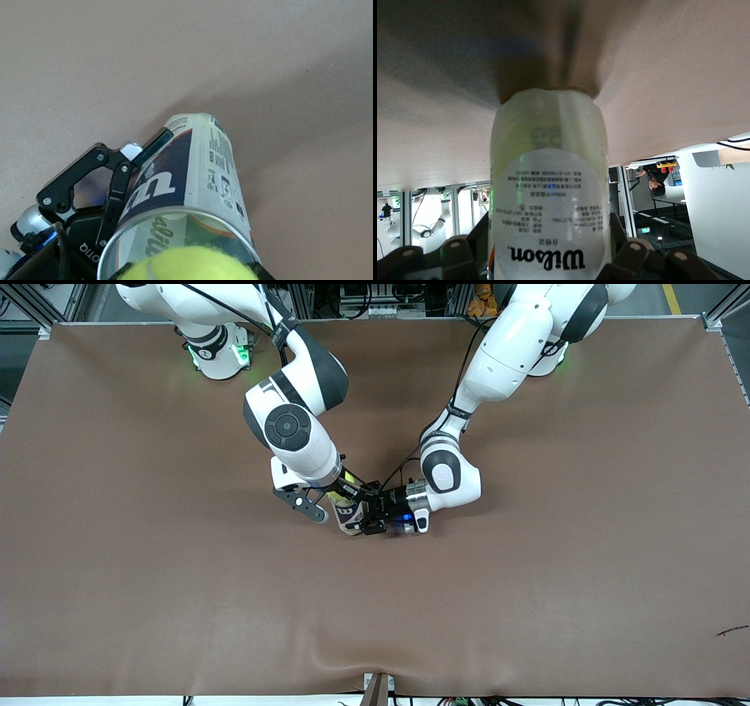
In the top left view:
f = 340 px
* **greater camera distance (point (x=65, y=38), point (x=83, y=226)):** point (x=65, y=38)
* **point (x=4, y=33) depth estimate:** 345 millimeters
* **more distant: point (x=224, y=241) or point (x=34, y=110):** point (x=34, y=110)
